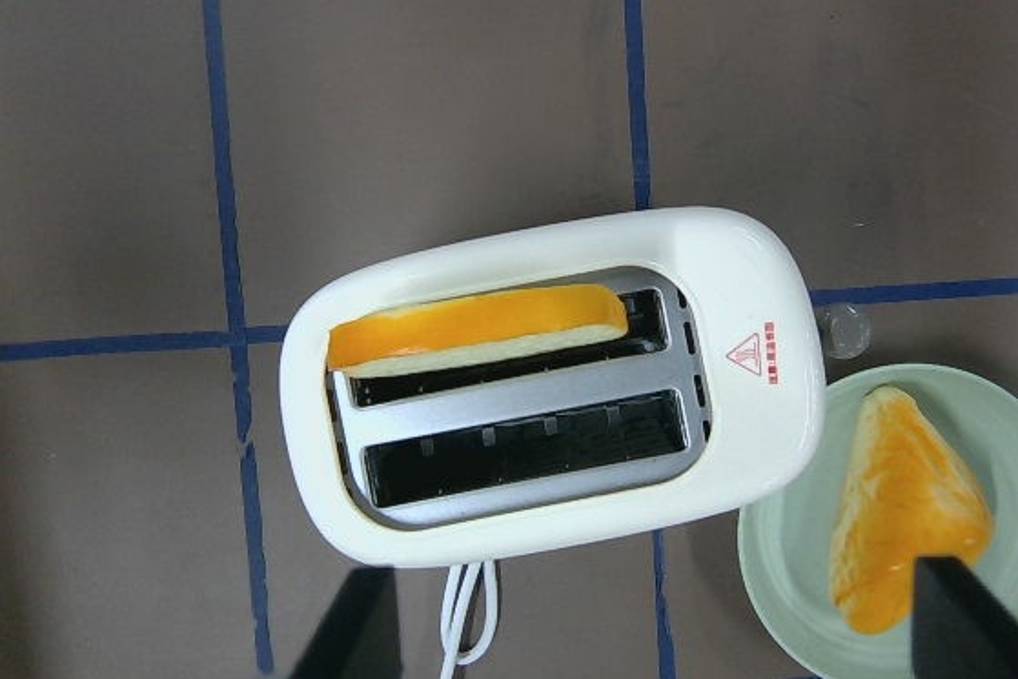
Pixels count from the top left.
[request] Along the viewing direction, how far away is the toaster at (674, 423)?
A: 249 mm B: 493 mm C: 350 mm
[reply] C
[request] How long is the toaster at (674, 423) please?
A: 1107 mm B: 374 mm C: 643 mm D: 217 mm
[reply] D
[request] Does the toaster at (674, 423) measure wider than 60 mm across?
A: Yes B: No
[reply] A
